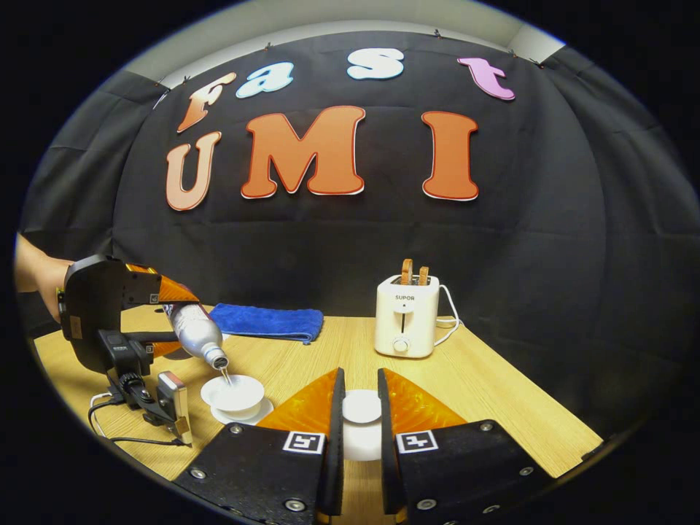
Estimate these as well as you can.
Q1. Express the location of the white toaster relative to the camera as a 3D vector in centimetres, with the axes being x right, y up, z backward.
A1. (8.9, -6.8, -41.6)

